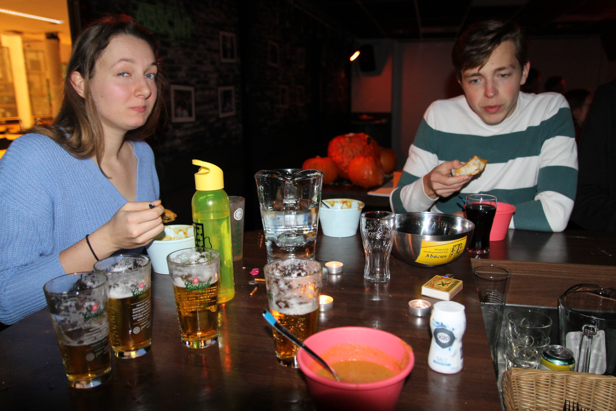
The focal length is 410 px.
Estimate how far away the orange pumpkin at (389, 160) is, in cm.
371.7
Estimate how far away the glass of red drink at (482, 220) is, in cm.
147.6
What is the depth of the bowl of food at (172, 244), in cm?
123.8
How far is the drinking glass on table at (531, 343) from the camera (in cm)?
126.5
